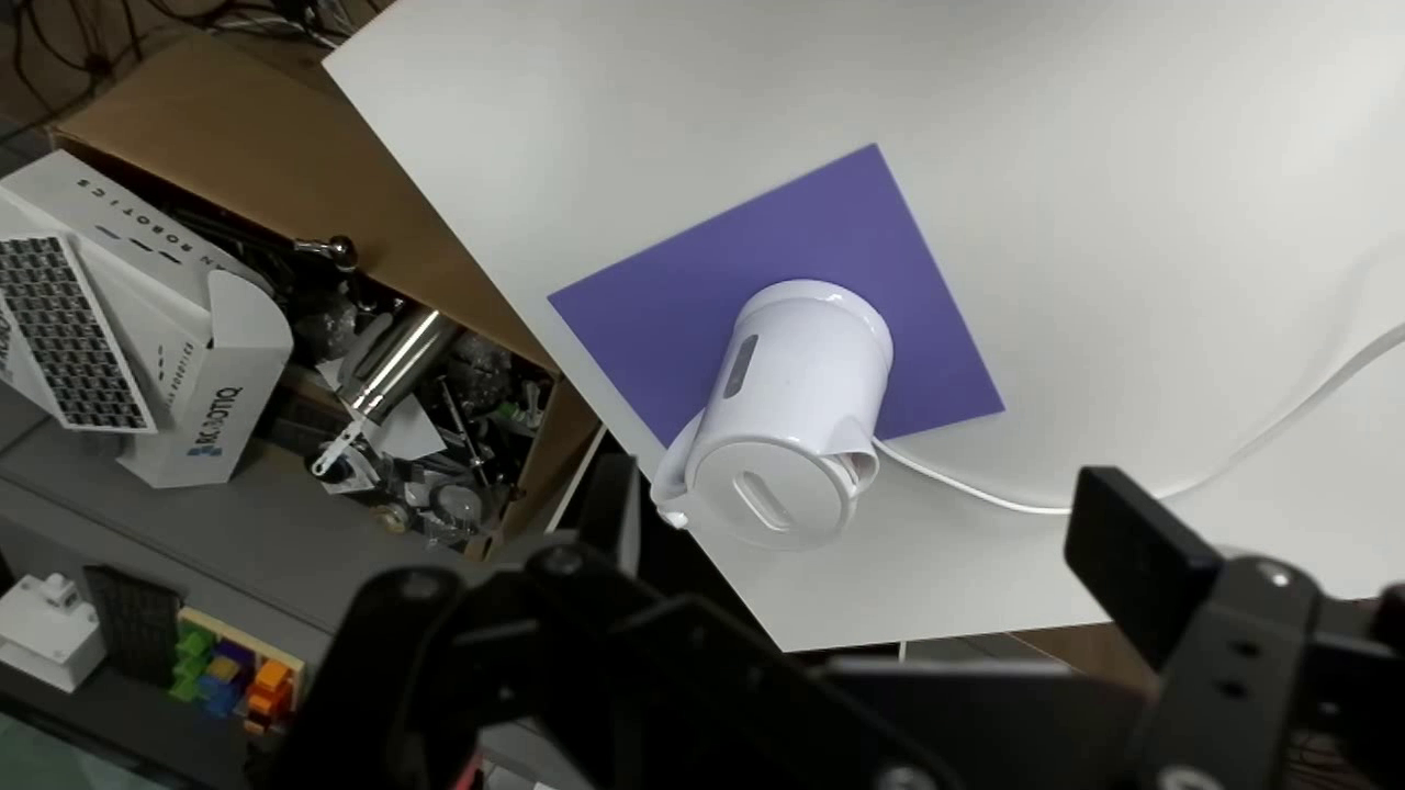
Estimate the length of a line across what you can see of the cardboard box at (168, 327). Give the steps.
Physical size ~ 49.2 cm
Endpoints: (82, 161), (237, 459)
Apparent size = sqrt((237 - 82)**2 + (459 - 161)**2) = 336 px
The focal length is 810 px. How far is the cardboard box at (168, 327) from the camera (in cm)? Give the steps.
Depth = focal length * physical size / apparent size = 810 * 49.2 / 336 = 118.6 cm
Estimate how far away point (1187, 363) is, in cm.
61.3
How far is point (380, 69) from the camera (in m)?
0.635
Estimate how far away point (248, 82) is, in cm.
122.3
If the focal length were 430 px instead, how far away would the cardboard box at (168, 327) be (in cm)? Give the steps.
Depth = focal length * physical size / apparent size = 430 * 49.2 / 336 = 63.0 cm
